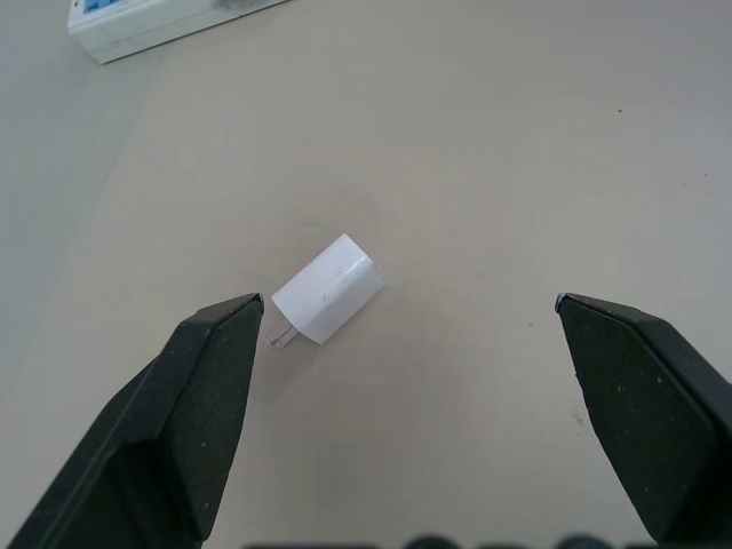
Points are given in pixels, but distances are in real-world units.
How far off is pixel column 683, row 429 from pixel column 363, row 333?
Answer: 13.9 cm
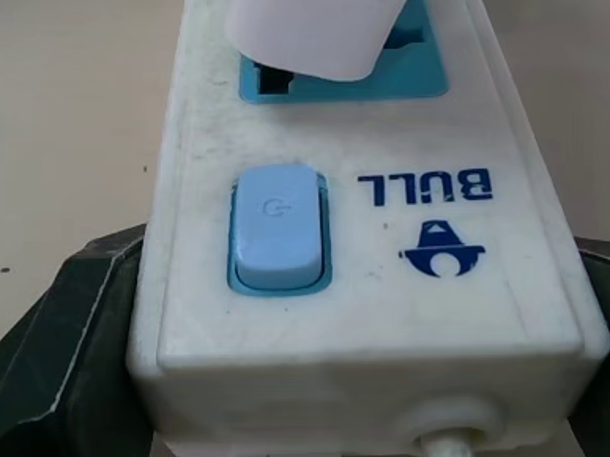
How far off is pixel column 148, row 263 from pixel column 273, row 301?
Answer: 1.7 cm
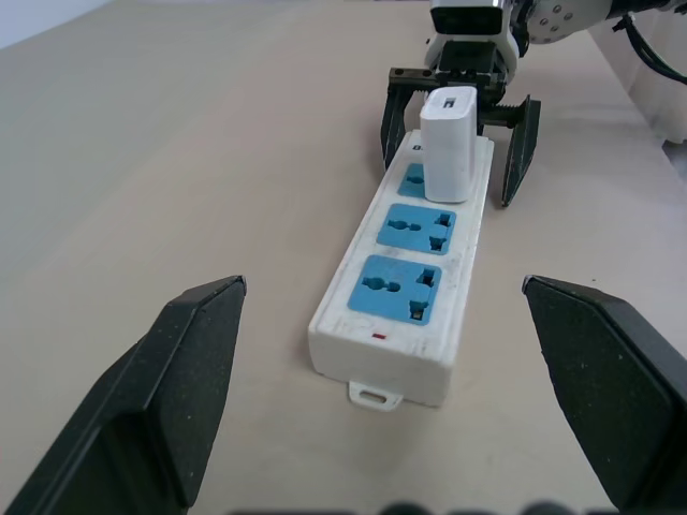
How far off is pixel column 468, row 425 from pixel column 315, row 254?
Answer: 11.3 cm
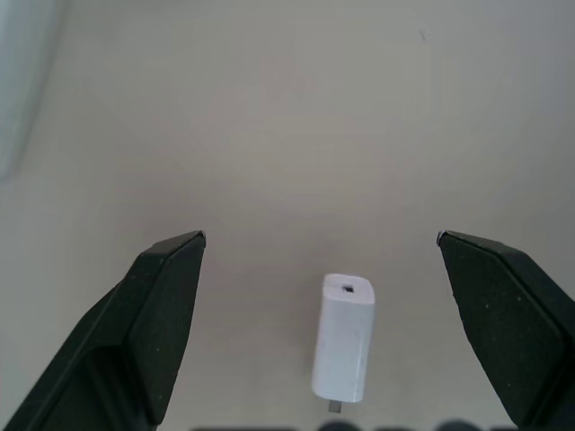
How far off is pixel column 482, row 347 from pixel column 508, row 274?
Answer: 2.2 cm
